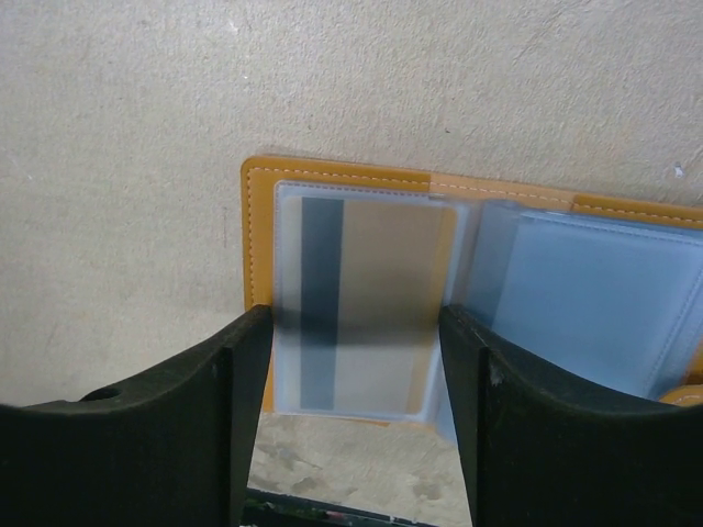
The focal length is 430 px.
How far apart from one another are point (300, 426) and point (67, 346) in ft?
0.347

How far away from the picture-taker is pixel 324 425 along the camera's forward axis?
18.4 cm

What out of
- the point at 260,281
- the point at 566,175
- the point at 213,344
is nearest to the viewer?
the point at 213,344

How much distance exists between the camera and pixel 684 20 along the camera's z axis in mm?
108

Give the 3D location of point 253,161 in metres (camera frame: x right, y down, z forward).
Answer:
(-0.034, -0.034, 0.137)

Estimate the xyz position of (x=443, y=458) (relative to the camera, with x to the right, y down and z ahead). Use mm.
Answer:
(36, 81, 184)

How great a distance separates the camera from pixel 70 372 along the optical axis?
0.621 ft

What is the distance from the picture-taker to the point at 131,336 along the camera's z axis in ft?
0.577

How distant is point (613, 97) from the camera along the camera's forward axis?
0.117 metres

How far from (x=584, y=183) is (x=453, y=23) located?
0.060 meters

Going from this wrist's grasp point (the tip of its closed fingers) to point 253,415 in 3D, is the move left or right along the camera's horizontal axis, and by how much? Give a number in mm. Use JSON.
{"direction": "left", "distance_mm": 29}

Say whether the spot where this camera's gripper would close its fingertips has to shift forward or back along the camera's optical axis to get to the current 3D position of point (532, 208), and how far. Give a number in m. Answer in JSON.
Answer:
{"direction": "back", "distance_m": 0.019}

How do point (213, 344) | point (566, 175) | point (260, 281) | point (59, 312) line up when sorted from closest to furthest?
1. point (213, 344)
2. point (566, 175)
3. point (260, 281)
4. point (59, 312)

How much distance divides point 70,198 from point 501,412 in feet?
0.511

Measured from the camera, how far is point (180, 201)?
0.147 meters

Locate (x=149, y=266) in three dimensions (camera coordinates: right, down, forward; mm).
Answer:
(-78, -1, 160)

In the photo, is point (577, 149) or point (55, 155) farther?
point (55, 155)

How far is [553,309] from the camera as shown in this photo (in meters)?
0.139

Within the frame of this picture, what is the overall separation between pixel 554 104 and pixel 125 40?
12.6 centimetres

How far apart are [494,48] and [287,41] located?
58 millimetres

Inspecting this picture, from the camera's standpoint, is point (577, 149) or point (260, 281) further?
point (260, 281)

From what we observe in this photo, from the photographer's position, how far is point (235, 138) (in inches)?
5.32

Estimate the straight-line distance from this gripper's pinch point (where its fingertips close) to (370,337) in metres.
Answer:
0.012

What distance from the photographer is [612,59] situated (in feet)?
0.372

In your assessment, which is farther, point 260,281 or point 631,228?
point 260,281

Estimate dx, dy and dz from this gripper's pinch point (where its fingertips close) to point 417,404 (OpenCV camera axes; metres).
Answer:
(0.024, 0.037, 0.020)

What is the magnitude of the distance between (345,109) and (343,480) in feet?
0.528
